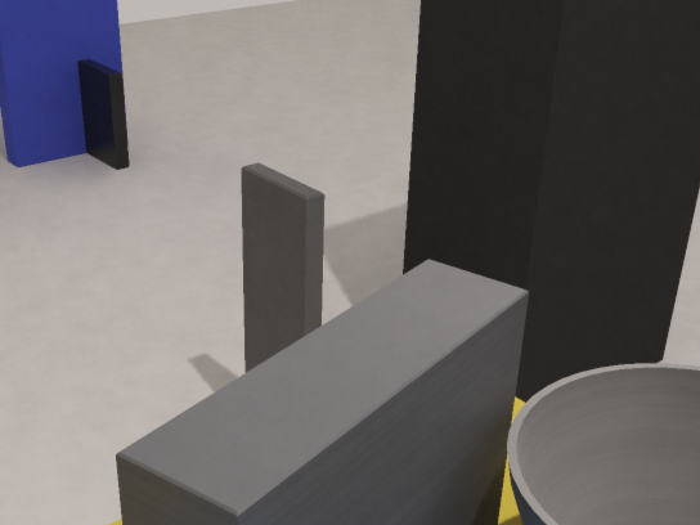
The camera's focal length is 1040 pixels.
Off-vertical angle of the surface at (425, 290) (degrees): 90 deg
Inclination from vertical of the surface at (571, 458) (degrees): 25 deg
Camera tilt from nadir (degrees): 65 deg
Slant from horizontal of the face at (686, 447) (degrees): 64 deg
